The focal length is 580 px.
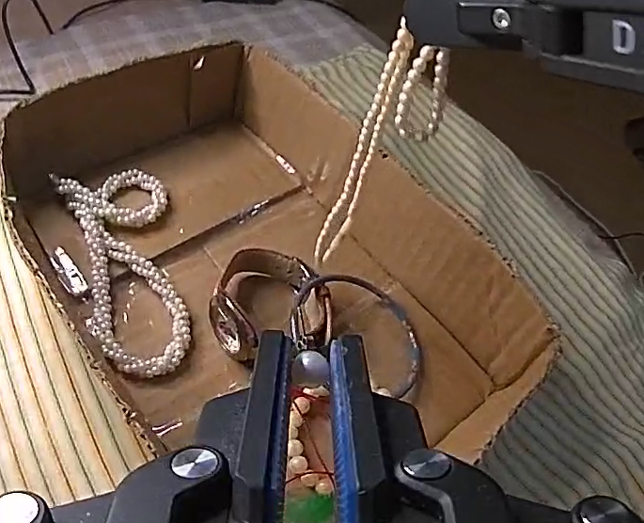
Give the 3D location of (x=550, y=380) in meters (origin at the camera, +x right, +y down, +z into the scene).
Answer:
(0.131, 0.070, 0.311)

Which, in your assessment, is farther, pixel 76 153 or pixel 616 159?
pixel 616 159

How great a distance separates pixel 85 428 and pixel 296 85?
21.9cm

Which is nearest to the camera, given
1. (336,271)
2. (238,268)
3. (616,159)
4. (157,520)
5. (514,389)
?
(157,520)

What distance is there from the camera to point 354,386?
106mm

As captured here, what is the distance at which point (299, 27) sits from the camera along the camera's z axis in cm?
47.9

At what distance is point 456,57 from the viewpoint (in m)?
1.176

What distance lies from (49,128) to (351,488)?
0.275 meters

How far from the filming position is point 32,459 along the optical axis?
0.739 ft

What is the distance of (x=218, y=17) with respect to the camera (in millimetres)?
466

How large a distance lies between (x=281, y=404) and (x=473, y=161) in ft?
1.099

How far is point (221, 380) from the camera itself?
0.878 ft

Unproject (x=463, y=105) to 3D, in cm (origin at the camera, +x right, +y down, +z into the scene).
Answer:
(27.2, -29.4, 106.0)

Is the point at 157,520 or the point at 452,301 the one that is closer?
the point at 157,520

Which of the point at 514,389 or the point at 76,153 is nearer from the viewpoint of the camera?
the point at 514,389

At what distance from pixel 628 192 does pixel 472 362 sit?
2.870 ft

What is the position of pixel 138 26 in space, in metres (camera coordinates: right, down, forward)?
(-0.152, -0.192, 0.435)

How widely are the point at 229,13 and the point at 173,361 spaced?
33.8 cm

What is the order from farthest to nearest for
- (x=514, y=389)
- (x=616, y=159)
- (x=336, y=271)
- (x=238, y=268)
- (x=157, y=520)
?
(x=616, y=159), (x=336, y=271), (x=238, y=268), (x=514, y=389), (x=157, y=520)

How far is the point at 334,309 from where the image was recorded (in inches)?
11.85

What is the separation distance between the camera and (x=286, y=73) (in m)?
0.327

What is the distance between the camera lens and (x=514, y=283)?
0.266 m

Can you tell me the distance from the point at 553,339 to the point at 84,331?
0.723ft
